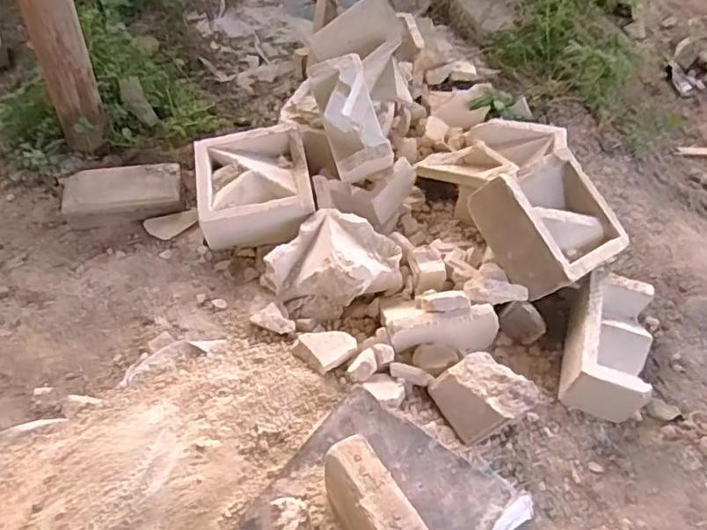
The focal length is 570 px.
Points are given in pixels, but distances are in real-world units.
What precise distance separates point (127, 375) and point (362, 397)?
0.350 metres

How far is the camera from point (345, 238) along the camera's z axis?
0.948 metres

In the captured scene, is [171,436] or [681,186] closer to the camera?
[171,436]

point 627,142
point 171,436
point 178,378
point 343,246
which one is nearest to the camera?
point 171,436

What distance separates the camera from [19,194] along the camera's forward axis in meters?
1.081

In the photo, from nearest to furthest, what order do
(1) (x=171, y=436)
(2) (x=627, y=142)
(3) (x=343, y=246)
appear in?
(1) (x=171, y=436), (3) (x=343, y=246), (2) (x=627, y=142)

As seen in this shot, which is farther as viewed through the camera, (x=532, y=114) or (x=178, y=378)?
(x=532, y=114)

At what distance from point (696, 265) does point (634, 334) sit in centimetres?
27.7

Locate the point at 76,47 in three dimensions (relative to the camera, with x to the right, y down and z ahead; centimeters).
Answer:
(-49.1, -38.5, 99.9)

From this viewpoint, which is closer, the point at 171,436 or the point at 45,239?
the point at 171,436

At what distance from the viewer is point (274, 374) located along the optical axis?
82.8 cm

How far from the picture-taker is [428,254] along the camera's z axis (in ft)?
3.203

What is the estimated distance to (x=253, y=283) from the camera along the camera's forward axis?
975 millimetres

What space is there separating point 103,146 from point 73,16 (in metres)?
0.246

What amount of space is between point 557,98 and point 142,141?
3.013 ft

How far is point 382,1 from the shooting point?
1.119 metres

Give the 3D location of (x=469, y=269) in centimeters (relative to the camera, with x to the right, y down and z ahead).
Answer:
(19.7, 0.7, 98.9)

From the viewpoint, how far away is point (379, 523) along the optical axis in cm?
57.8

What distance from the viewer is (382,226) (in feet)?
3.507

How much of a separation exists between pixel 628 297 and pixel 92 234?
0.915 meters

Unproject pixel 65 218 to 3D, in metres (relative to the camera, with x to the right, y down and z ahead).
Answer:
(-0.524, -0.085, 1.026)

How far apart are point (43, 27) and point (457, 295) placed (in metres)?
0.814

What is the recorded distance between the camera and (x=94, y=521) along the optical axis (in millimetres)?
643
